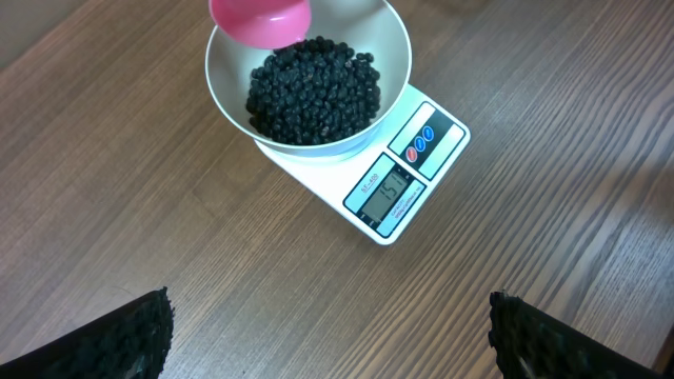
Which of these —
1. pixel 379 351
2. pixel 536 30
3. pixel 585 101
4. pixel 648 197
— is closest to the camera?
pixel 379 351

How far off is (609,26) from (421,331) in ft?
1.365

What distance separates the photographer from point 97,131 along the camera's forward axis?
37.5 centimetres

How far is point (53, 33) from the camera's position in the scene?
0.409 meters

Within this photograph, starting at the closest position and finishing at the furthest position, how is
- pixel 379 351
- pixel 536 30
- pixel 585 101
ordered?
pixel 379 351 → pixel 585 101 → pixel 536 30

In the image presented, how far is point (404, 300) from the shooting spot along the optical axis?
12.79 inches

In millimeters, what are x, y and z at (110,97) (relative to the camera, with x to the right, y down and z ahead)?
(-260, -106, 385)

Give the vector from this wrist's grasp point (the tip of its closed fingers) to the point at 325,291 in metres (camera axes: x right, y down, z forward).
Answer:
(-0.011, 0.063, 0.232)

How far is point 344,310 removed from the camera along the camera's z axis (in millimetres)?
323

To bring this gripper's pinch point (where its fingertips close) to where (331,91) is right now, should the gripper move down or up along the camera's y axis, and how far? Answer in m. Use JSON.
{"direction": "up", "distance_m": 0.126}

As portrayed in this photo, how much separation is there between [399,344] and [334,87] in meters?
0.246

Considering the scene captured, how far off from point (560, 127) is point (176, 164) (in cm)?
41.7

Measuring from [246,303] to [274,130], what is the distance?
167 millimetres

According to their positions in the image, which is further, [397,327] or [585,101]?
[585,101]

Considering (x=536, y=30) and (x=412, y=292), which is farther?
(x=536, y=30)

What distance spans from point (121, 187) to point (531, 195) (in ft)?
1.402

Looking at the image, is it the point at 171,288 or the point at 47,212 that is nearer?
the point at 171,288

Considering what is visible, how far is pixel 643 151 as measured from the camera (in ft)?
1.187

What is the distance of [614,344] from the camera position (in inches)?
12.35

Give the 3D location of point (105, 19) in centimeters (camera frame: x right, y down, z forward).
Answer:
(-28.4, -20.9, 41.3)

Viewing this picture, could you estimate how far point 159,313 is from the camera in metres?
0.090

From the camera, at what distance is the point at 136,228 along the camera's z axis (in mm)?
345

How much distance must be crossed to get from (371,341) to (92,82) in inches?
16.46

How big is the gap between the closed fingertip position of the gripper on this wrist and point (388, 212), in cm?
23.9

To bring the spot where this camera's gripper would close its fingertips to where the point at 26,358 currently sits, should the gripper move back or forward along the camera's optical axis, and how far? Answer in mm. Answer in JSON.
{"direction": "back", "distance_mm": 36}

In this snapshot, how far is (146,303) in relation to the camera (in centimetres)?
8.4

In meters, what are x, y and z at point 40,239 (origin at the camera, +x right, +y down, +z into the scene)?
(-0.303, 0.050, 0.344)
